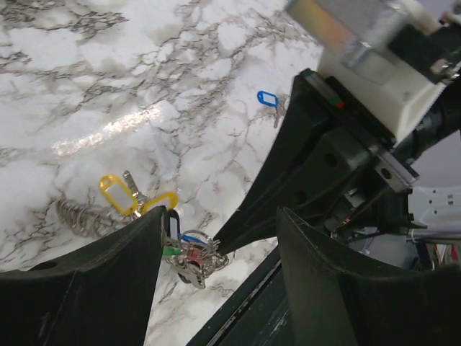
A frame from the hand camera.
**Question:** If a push sent the yellow tag at (114,190) sliding toward the blue tag at (268,99), which direction would it head from the camera's viewpoint, right or left?
**Answer:** right

**Question:** An instruction says 'move ___ from the yellow tag at (114,190) to reach the blue tag at (268,99)' in the camera's view. Which word would make it wrong, right or left?
**Answer:** left

**Question:** In a depth map coloured red for near and blue for far, would the yellow tag at (114,190) be bluer than the blue tag at (268,99)?
**Answer:** no

**Question:** Which of the yellow tag at (114,190) or the blue tag at (268,99) would a ball rolled straight from the camera at constant speed take longer to hit, if aimed at each in turn?
**Answer:** the blue tag

